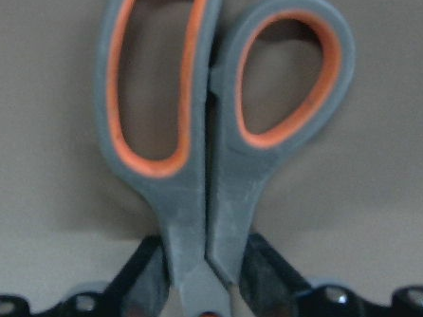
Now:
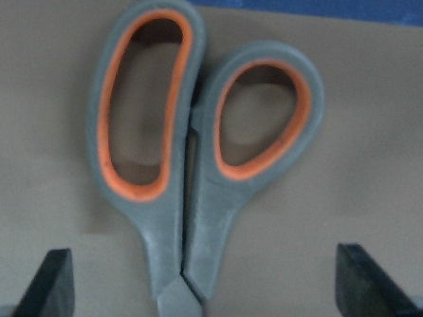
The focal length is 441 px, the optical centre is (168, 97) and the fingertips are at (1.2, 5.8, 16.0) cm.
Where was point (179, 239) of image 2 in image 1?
[202, 217]
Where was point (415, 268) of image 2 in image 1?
out of view
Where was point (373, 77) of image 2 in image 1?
[412, 20]
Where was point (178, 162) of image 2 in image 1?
[198, 131]
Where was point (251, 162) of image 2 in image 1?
[277, 128]
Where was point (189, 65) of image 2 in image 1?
[205, 19]
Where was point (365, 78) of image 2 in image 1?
[403, 22]
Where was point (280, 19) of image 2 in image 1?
out of view
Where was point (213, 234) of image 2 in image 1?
[239, 210]
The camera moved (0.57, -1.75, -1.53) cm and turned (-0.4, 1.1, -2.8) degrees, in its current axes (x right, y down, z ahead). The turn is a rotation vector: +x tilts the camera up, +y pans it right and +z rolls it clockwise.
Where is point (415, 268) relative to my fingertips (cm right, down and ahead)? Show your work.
Match in image 1: out of view, so can't triangulate
Estimated depth ≈ 16.9 cm
Right of the camera = (x − centre x) × depth ÷ focal length = (415 − 168) × 16.9 ÷ 441 = 9.5 cm
Down from the camera = (y − centre y) × depth ÷ focal length = (268 − 97) × 16.9 ÷ 441 = 6.6 cm
From the fingertips = (right, down, depth) − fingertips = (9.5, 6.6, 16.9) − (1.2, 5.8, 16.0) = (8.3, 0.8, 0.9) cm
Between the fingers? no
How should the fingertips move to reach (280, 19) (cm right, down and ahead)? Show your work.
Match in image 1: out of view, so can't triangulate
Estimated depth ≈ 15.3 cm
Right of the camera = (x − centre x) × depth ÷ focal length = (280 − 168) × 15.3 ÷ 441 = 3.9 cm
Down from the camera = (y − centre y) × depth ÷ focal length = (19 − 97) × 15.3 ÷ 441 = -2.7 cm
From the fingertips = (right, down, depth) − fingertips = (3.9, -2.7, 15.3) − (1.2, 5.8, 16.0) = (2.7, -8.5, -0.7) cm
Between the fingers? no
